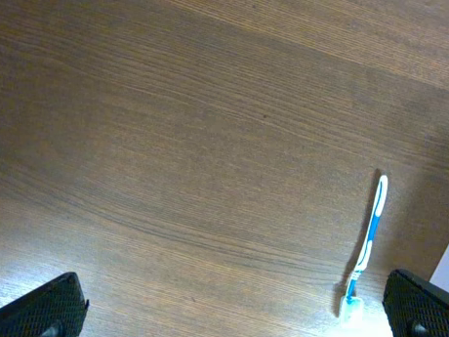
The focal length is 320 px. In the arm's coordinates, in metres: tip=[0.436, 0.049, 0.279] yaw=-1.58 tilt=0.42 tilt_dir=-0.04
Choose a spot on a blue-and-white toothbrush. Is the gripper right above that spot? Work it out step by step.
Blue-and-white toothbrush: pixel (350, 312)
Where the gripper would land: (233, 195)
Error right in the image ~ 0.146 m
Error up in the image ~ -0.144 m
Image right, in the arm's axes = (cos(yaw), sin(yaw)) = (cos(-1.58), sin(-1.58)) = (-0.009, -1.000)
Image up, in the arm's axes = (-sin(yaw), cos(yaw)) = (1.000, -0.009)
Move = error right * image right + error up * image up = 0.146 * (-0.009, -1.000) + (-0.144) * (1.000, -0.009) = (-0.145, -0.145) m
Target = tip + move = (0.436, 0.049) + (-0.145, -0.145) = (0.291, -0.096) m
Length of the move = sqrt((-0.145)**2 + (-0.145)**2) = 0.205 m
Lined up (within 0.02 m)? 0.205 >= 0.02, so no
